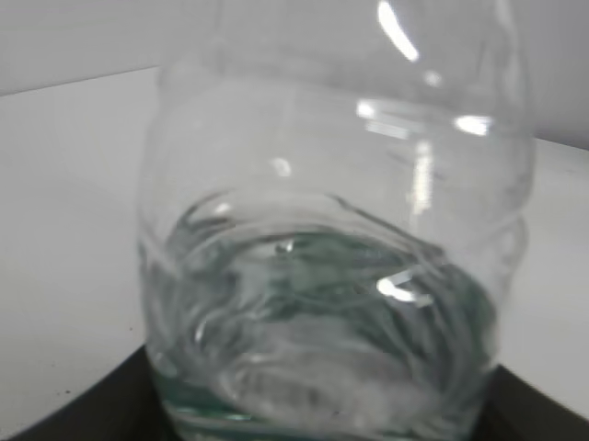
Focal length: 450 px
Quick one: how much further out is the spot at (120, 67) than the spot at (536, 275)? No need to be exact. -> With the spot at (536, 275) set to zero depth, the spot at (120, 67) sits at 0.23 m.
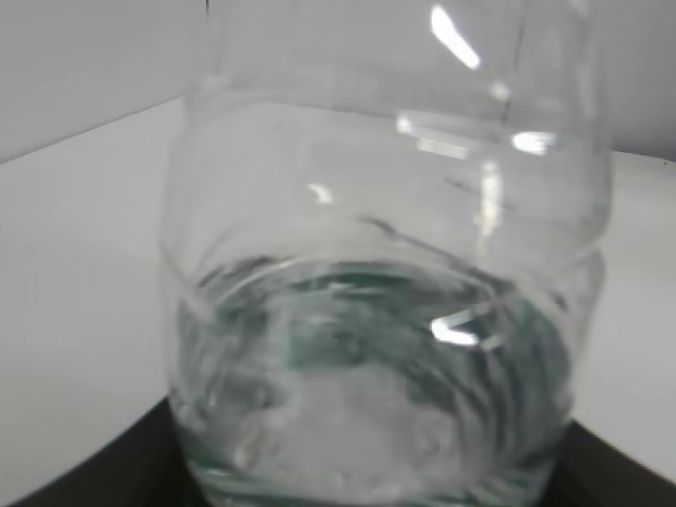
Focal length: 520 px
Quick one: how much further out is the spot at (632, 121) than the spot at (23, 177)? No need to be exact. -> With the spot at (23, 177) set to zero depth, the spot at (632, 121) sits at 0.13 m.
